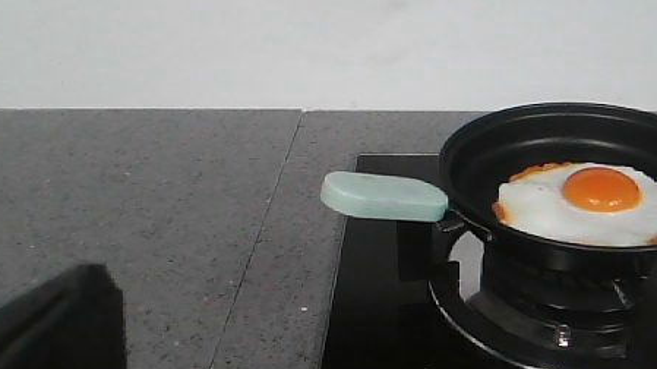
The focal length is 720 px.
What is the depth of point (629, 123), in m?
0.463
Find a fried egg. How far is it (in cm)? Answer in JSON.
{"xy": [581, 204], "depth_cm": 39.2}
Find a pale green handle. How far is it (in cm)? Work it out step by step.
Location: (373, 196)
Opposite edges: (320, 191), (446, 203)
Size in pixels = √((446 - 320)² + (203 - 191)²) = 127 px
Physical size ≈ 6.1 cm
Distance from the camera = focal length · physical size / size in pixels = 720 · 6.1 / 127 = 34.6 cm
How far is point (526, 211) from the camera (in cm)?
38.8
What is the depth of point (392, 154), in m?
0.611
